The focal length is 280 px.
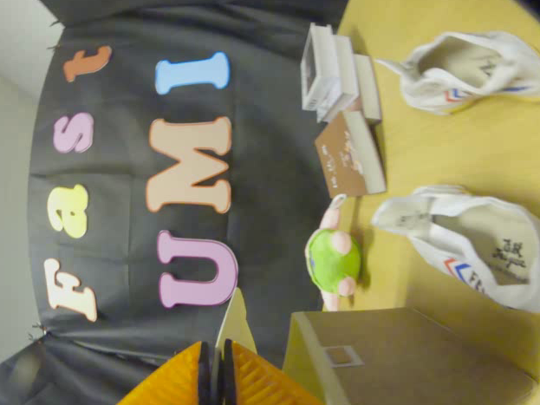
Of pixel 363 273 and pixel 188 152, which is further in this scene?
pixel 188 152

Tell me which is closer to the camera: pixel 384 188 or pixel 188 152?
pixel 384 188

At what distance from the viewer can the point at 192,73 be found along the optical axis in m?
0.968

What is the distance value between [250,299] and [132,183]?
26.63 inches

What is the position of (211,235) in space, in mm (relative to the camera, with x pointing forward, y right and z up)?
(998, -210, -135)

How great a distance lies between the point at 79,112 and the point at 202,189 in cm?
69.2

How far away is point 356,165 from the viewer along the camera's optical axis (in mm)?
510

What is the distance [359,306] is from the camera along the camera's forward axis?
1.757 feet

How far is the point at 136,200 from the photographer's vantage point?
3.221 feet

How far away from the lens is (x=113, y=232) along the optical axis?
0.979 meters

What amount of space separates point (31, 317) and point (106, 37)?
5.628 feet

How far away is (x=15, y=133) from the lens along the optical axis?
46.73 inches

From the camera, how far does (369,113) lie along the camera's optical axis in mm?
496

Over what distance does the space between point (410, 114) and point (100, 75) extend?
118.8 cm

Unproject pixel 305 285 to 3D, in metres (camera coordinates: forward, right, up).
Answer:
(1.015, 0.141, -0.350)

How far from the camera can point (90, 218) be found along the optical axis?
0.975 m

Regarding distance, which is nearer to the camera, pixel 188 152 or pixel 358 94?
pixel 358 94

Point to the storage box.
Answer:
(420,379)
